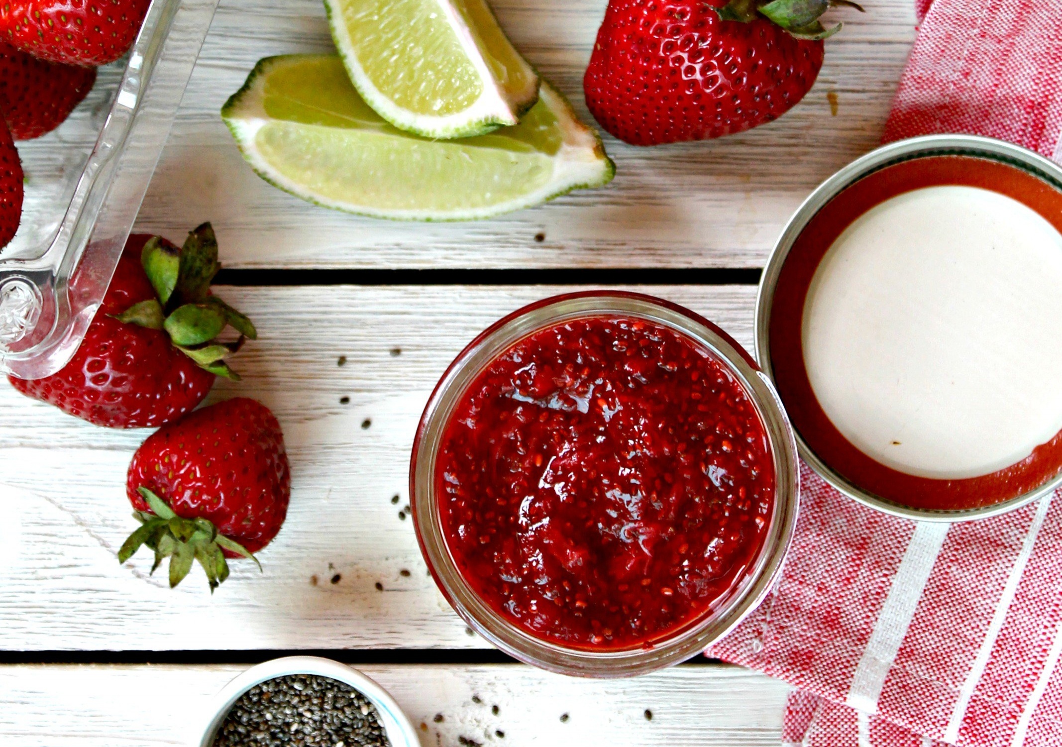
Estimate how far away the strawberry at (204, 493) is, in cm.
44.2
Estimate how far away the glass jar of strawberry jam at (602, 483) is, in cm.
42.8
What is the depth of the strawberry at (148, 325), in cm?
43.7
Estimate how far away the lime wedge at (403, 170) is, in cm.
44.9
